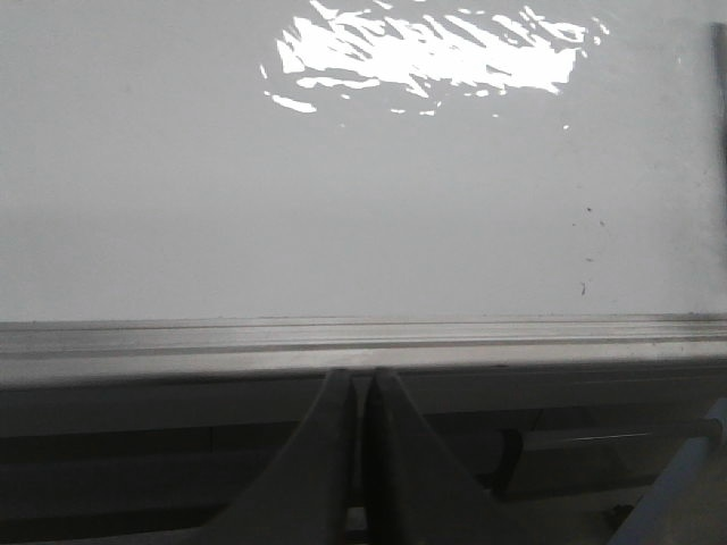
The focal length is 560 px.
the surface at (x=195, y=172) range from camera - 185 millimetres
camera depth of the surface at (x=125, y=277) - 176 millimetres
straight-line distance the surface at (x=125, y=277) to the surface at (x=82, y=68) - 68 millimetres
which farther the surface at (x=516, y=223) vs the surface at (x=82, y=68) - the surface at (x=516, y=223)
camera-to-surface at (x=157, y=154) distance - 182 millimetres
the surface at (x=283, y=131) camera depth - 193 millimetres
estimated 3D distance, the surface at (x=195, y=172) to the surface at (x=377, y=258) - 67 millimetres
